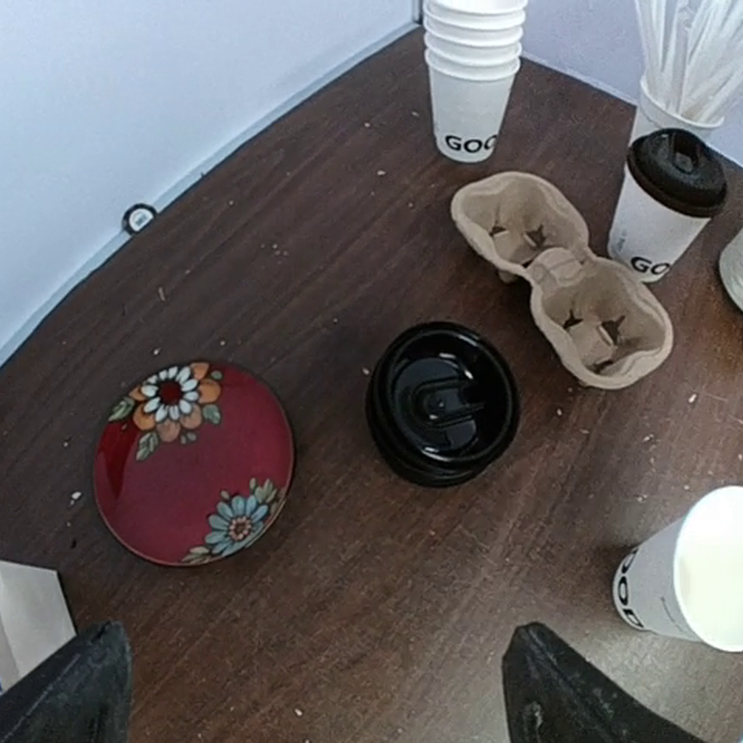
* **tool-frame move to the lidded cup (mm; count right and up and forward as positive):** (254, 83, 275)
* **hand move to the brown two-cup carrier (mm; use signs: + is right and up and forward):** (186, 13, 301)
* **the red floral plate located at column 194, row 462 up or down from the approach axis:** down
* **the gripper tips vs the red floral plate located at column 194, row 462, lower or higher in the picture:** lower
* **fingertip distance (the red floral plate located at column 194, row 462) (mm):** 296
